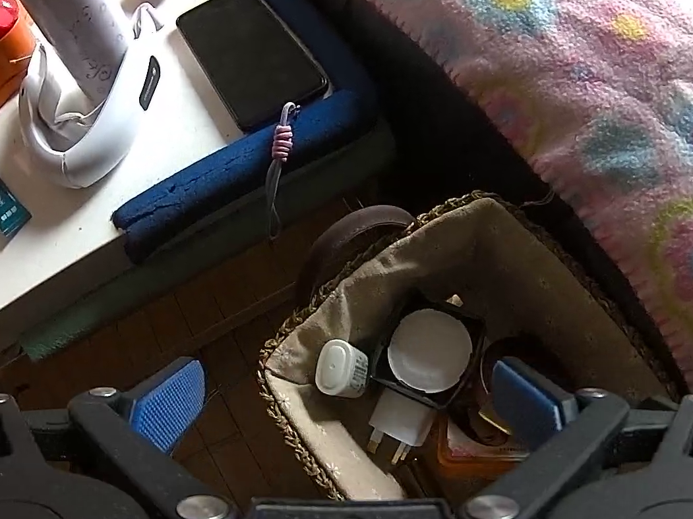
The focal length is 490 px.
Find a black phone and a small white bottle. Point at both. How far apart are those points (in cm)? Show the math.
Black phone: pixel (250, 58), depth ≈ 36.2 cm
Small white bottle: pixel (343, 369), depth ≈ 26.5 cm
Gap in the image plane ≈ 22.9 cm
Depth gap = 36.2 − 26.5 = 9.7 cm
Distance = √(gap in the image plane² + depth gap²) = √(22.9² + 9.7²) = 24.9 cm
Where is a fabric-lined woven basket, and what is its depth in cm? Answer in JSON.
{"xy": [484, 242], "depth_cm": 30.5}
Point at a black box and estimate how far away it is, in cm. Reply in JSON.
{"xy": [430, 351], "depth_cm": 31.0}
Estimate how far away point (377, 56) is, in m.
0.36
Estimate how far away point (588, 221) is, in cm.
25.3
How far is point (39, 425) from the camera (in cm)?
8.1
